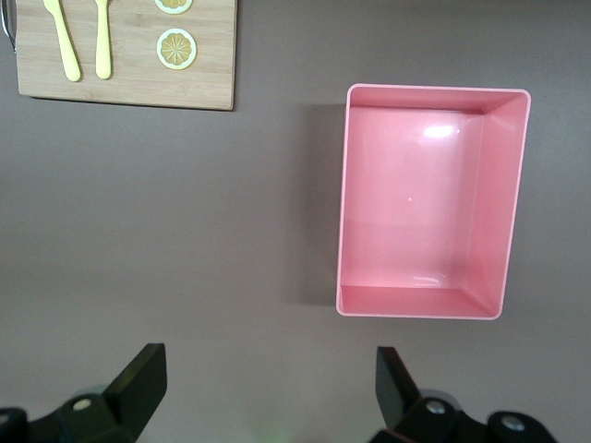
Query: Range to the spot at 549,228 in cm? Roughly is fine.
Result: About 59 cm.
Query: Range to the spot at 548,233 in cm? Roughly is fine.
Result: About 59 cm.
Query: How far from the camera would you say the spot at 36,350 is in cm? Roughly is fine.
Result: About 64 cm.
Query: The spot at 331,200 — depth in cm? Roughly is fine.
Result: About 59 cm.
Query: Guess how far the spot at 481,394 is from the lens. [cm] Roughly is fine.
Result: About 64 cm.
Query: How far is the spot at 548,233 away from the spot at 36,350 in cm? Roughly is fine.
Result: About 92 cm.
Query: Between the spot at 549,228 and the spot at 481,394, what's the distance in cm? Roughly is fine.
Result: About 32 cm.
